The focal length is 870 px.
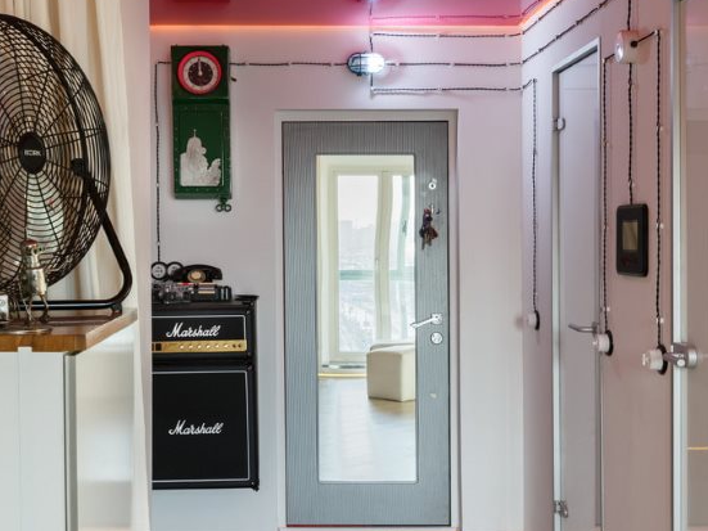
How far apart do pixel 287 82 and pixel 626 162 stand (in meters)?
1.86

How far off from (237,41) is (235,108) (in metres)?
0.32

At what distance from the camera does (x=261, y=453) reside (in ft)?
14.0

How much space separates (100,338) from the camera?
1493 mm

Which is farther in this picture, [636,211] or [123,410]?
[636,211]

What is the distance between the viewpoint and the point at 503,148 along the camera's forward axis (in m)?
4.28

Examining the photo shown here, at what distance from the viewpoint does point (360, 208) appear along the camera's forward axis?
4414 millimetres

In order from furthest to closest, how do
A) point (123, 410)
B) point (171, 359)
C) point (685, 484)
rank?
point (171, 359) > point (685, 484) > point (123, 410)

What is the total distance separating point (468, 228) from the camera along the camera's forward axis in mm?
4304

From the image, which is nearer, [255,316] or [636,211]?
[636,211]

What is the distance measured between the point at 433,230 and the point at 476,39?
3.13 ft

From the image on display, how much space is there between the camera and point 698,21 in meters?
2.44

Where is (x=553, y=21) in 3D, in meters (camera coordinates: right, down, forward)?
(0.84, -1.03, 3.72)

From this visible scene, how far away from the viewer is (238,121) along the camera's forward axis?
166 inches

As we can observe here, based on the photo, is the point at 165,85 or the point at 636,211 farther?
the point at 165,85

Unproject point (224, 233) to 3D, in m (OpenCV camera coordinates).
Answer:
(-0.63, -0.16, 4.21)

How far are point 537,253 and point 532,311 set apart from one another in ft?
0.92

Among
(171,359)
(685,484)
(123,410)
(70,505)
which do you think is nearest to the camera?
(70,505)

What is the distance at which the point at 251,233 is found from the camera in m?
4.22

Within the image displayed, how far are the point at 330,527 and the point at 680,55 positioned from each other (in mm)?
2894

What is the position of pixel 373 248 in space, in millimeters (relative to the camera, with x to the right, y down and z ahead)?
(96, -85, 4439)

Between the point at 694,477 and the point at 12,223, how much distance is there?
1.96m

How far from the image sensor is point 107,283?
202 cm
